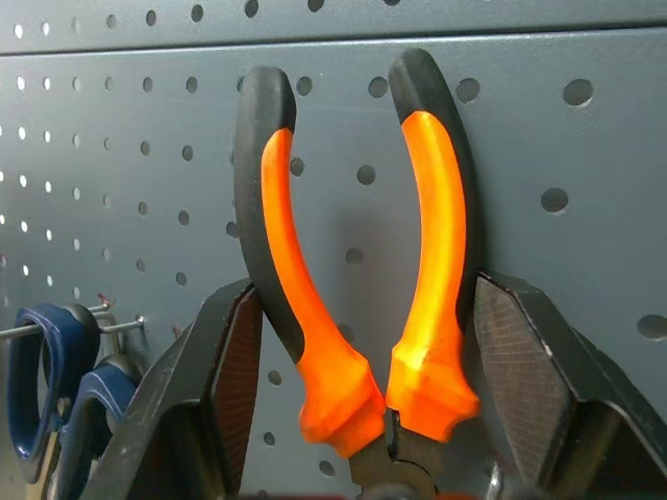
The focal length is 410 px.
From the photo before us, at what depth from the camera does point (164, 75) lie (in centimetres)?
15.5

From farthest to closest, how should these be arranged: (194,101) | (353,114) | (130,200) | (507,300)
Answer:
1. (130,200)
2. (194,101)
3. (353,114)
4. (507,300)

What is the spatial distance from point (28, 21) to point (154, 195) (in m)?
0.122

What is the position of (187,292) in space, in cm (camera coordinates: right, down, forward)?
(-5.5, 1.7, 16.1)

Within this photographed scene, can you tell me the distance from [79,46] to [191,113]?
78 millimetres

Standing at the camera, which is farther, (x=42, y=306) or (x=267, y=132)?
(x=42, y=306)

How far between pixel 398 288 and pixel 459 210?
0.105 feet

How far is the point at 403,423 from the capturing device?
3.48 inches

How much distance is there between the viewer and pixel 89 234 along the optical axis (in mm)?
193

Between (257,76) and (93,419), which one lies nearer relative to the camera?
(257,76)

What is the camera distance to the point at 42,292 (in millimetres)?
227

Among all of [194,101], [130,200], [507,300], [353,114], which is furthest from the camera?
[130,200]

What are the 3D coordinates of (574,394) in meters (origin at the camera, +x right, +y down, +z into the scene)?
(0.037, 0.022, 0.060)

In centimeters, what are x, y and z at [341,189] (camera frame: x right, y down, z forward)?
(0.4, -1.8, 12.3)

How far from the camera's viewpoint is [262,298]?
3.53 inches

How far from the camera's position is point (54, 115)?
19.7 cm

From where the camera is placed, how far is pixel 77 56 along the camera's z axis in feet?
0.595

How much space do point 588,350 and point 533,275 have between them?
0.037 metres

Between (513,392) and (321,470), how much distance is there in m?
0.085

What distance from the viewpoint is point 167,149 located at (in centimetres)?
15.7

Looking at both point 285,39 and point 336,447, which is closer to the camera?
point 336,447

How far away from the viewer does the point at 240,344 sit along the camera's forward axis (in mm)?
78
